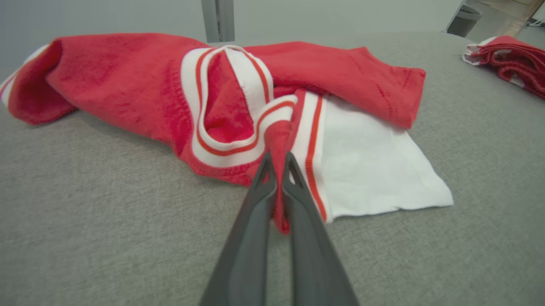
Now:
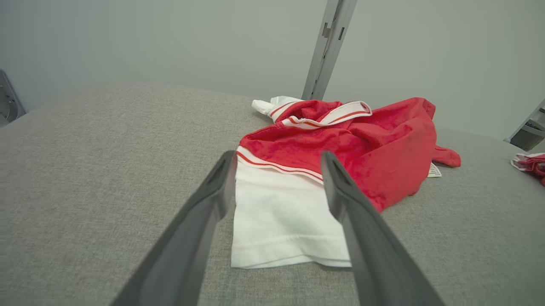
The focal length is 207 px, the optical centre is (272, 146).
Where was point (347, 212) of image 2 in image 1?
on the gripper
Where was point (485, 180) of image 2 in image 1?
[441, 92]
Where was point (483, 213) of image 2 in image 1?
[450, 147]
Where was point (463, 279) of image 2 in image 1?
[444, 290]
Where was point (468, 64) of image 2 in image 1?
out of view
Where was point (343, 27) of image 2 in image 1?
out of view
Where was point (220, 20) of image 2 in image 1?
out of view
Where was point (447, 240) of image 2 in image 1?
[410, 223]
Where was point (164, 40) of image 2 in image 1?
out of view
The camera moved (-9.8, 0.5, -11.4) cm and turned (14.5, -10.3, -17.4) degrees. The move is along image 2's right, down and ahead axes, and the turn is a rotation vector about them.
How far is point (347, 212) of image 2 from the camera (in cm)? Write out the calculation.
In image 1: it moves with the camera, so can't triangulate
Depth by eye: about 7.3 cm
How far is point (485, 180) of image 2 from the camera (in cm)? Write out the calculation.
In image 1: (441, 92)
Lens distortion: too large to triangulate
Depth by eye: about 31.0 cm
